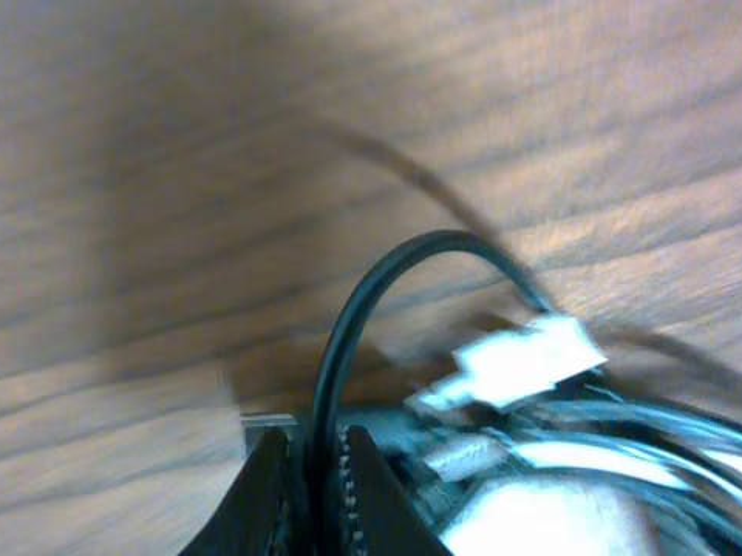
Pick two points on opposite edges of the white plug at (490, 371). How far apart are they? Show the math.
Real span ≈ 4.9 cm
Edges: (416, 400), (588, 335)
Apparent span = √((588 - 416)² + (400 - 335)²) = 184 px
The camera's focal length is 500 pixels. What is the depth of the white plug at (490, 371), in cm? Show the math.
Distance from the camera = focal length × real span / apparent span = 500 × 4.9 / 184 = 13.3 cm
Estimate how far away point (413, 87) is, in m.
0.13
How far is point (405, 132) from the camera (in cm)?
12.9
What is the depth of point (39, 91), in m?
0.13
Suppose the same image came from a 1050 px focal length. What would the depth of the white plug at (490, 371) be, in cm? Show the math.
Distance from the camera = focal length × real span / apparent span = 1050 × 4.9 / 184 = 28.0 cm
